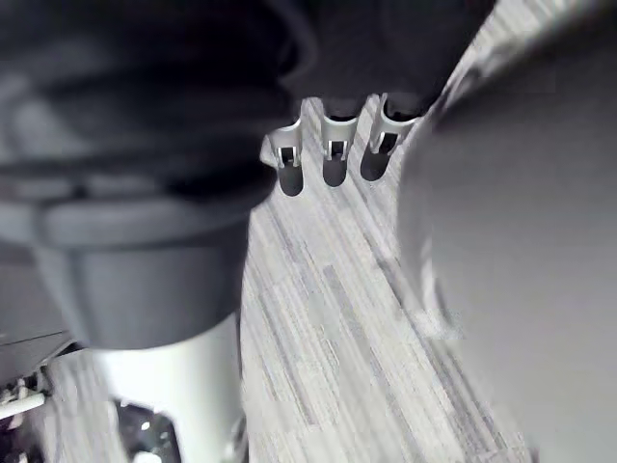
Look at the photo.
From the point at (212, 394), how far is the point at (404, 368)?
A. 49 inches
B. 29 inches
C. 18 inches
B

Looking at this photo, what's the depth of the point at (254, 428)?
A. 36 inches
B. 68 inches
A

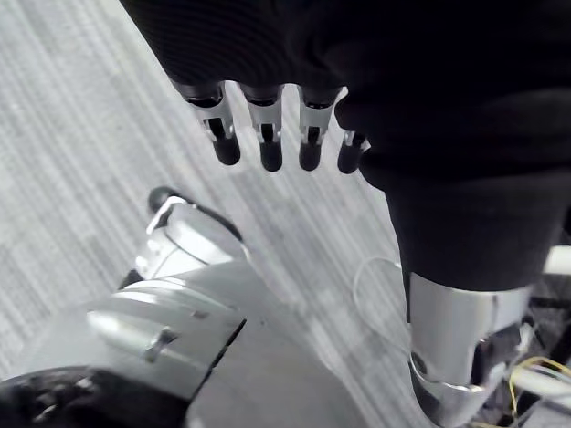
From the point at (58, 185), how far is the point at (421, 404)?
A. 16 inches
B. 26 inches
B

Looking at this photo, what's the depth of the point at (555, 287)?
A. 54 inches
B. 36 inches
B

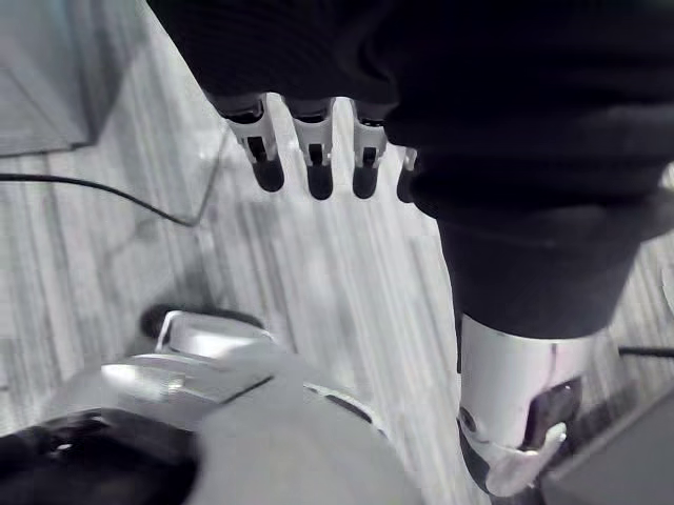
From the point at (528, 400), how far is the point at (385, 76)?
A. 6 inches
B. 3 inches
B

Looking at this photo, what's the depth of the point at (326, 180)?
A. 7 inches
B. 1 inch
C. 2 inches
D. 4 inches
A

